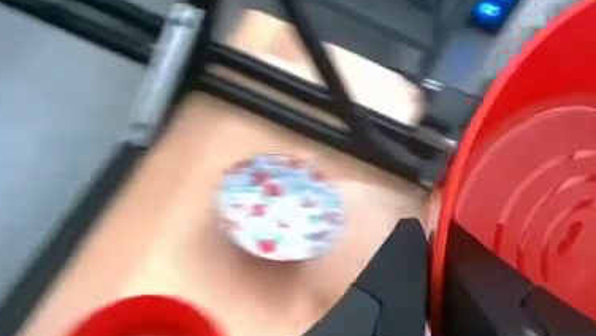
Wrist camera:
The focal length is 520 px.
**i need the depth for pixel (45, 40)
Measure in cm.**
176.1 cm

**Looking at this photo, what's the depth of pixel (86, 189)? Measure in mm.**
517 mm

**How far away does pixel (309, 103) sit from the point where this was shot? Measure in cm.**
65.8 cm

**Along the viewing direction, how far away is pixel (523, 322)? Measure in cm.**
5.9 cm

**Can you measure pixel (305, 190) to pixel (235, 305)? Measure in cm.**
13.4 cm

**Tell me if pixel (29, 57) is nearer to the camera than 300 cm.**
Yes

